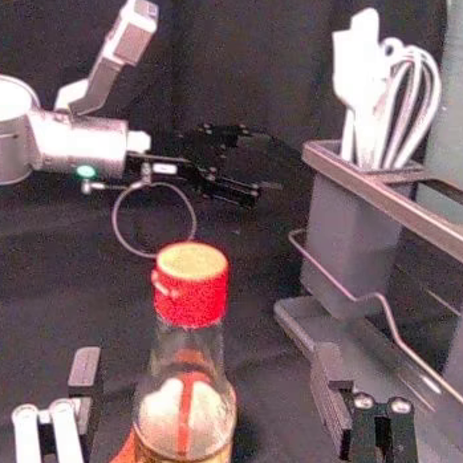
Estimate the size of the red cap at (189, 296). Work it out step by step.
Real size: about 3.5 cm
Edge pixels: (189, 242), (189, 327)
Apparent size = 327 - 242 = 85 px
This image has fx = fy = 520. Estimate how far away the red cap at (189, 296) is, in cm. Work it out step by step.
Distance from the camera = focal length * real size / apparent size = 520 * 3.5 / 85 = 21.4 cm
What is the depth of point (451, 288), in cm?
51.0
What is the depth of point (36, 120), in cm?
47.2
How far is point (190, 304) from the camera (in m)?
0.203
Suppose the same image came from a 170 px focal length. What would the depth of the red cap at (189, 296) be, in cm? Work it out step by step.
Distance from the camera = focal length * real size / apparent size = 170 * 3.5 / 85 = 7.0 cm
